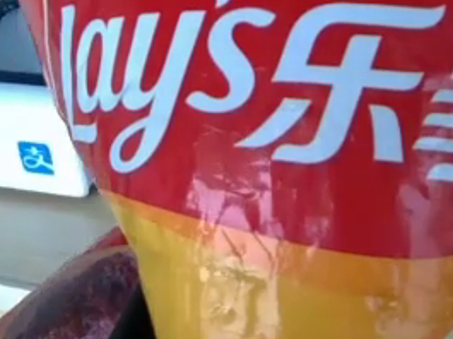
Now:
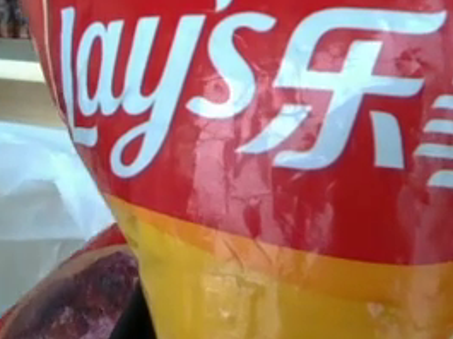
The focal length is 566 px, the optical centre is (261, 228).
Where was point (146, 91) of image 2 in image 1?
moved
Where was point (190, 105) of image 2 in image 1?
moved
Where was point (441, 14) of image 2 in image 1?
moved
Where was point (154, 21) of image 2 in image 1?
moved
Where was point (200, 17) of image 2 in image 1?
moved
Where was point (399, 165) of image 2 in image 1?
moved
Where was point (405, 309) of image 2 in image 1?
moved
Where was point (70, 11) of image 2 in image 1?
on the gripper
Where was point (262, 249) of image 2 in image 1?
moved
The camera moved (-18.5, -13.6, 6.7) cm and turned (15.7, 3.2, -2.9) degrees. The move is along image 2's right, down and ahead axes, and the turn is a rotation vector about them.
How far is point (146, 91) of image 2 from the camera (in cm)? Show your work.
In image 1: it moved, so can't triangulate
Depth ≈ 6.3 cm
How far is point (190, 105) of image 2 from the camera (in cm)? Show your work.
In image 1: it moved, so can't triangulate
Depth ≈ 6.1 cm
